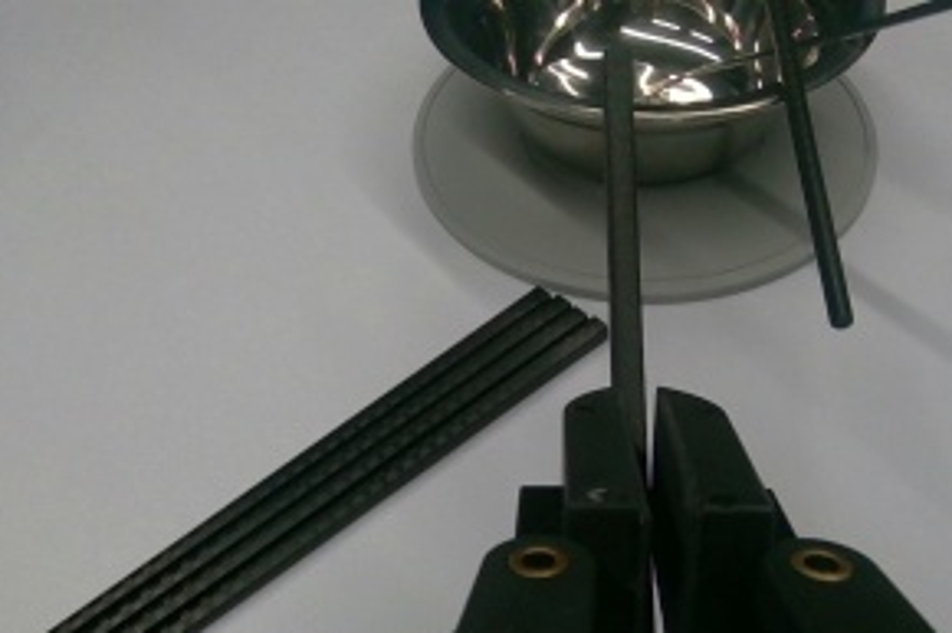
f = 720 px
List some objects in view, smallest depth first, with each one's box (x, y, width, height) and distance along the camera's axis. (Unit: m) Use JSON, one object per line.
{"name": "gray round coaster", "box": [414, 69, 462, 233], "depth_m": 0.225}
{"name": "shiny metal bowl", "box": [420, 0, 463, 184], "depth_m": 0.252}

